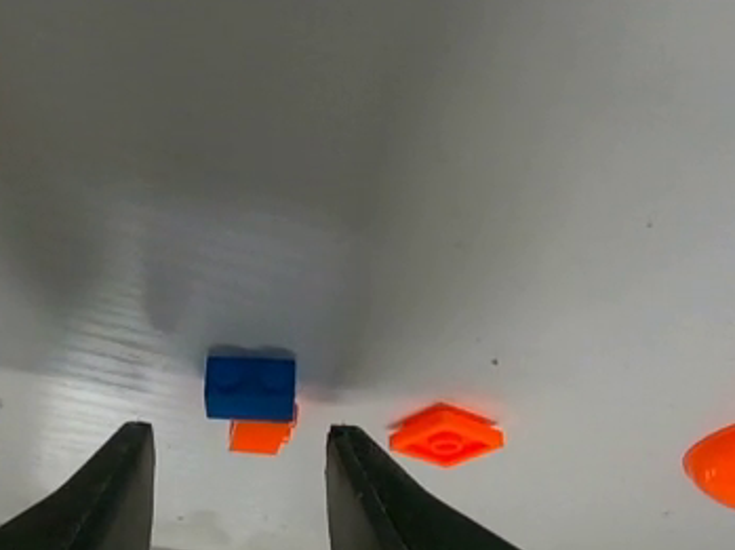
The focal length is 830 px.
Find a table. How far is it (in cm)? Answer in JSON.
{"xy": [512, 53], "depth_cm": 8.3}
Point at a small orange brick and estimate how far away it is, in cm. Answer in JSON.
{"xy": [260, 435], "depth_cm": 15.7}
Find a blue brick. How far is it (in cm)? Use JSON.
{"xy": [251, 384], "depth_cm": 14.3}
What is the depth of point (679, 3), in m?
0.077
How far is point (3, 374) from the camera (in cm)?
15.6
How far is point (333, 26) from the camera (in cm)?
8.2
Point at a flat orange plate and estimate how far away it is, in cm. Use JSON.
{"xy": [445, 433], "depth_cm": 16.0}
